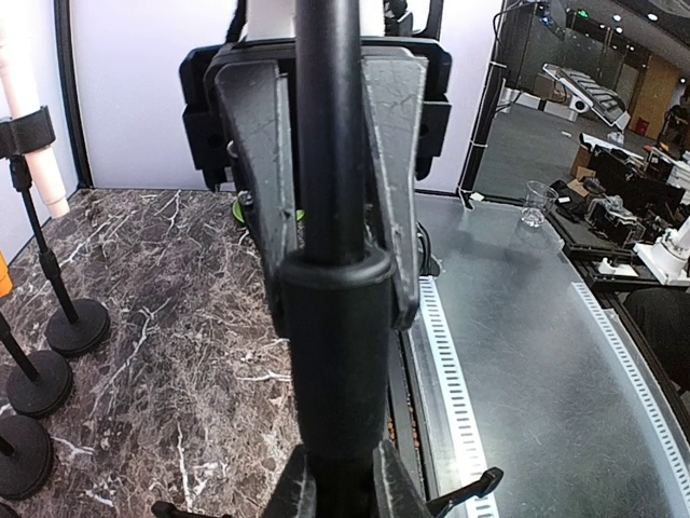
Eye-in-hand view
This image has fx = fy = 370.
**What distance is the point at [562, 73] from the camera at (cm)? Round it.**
~55 centimeters

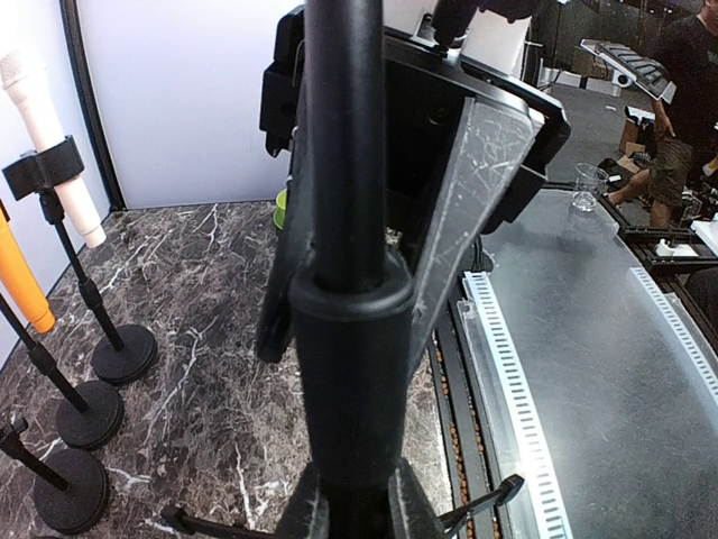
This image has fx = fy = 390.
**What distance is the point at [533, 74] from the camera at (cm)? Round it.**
~69 centimeters

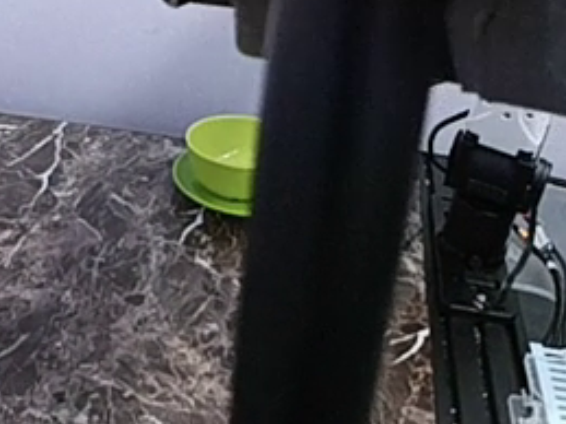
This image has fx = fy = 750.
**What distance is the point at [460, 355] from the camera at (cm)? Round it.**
~58 centimeters

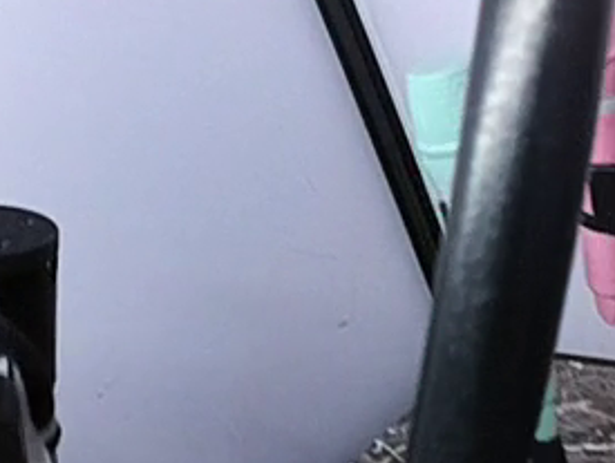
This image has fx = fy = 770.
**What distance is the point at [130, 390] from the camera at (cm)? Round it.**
~70 centimeters

